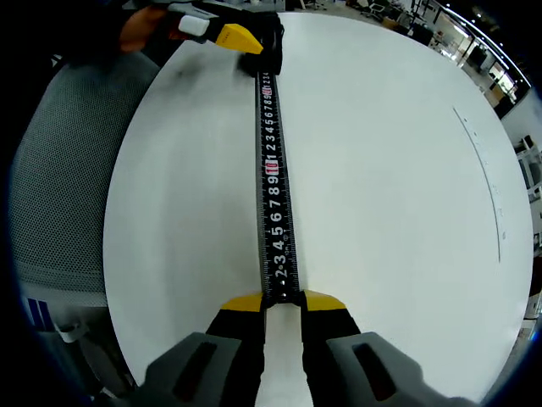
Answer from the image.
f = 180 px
In reality, the tape measure @ (x=275, y=220) is 2.3 cm wide.
The tape measure @ (x=275, y=220) is at a depth of 12.3 cm.
